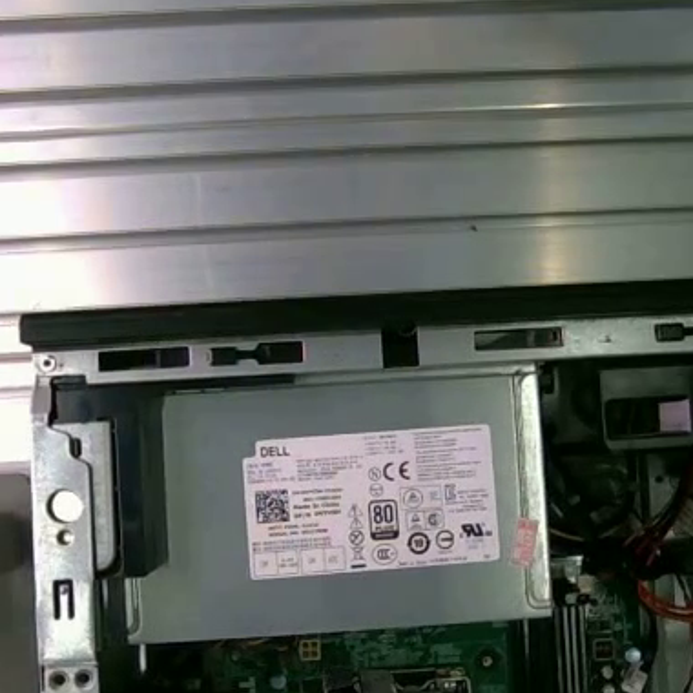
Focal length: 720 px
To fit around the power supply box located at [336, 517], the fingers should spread 0.08m.
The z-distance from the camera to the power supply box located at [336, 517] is 0.22m.
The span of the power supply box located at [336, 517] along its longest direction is 0.12m.
